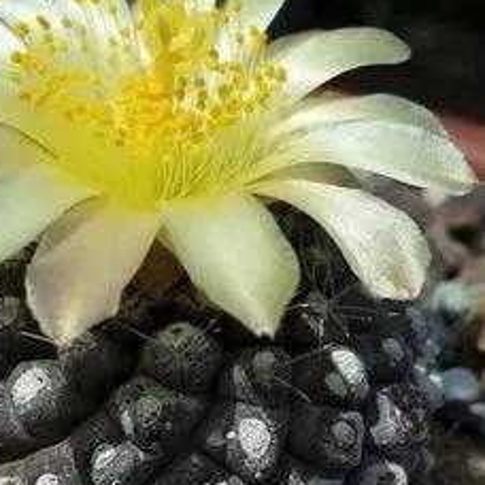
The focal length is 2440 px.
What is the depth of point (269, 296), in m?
0.237
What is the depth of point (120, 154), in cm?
25.6
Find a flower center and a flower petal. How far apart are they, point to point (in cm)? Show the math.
Flower center: pixel (145, 71), depth: about 27.2 cm
Flower petal: pixel (386, 152), depth: about 25.4 cm
Difference in the image plane: about 2.7 cm
Depth difference = 27.2 - 25.4 = 1.8 cm
Total distance = sqrt(difference in the image plane^2 + depth difference^2) = sqrt(2.7^2 + 1.8^2) = 3.2 cm
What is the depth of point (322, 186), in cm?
25.3
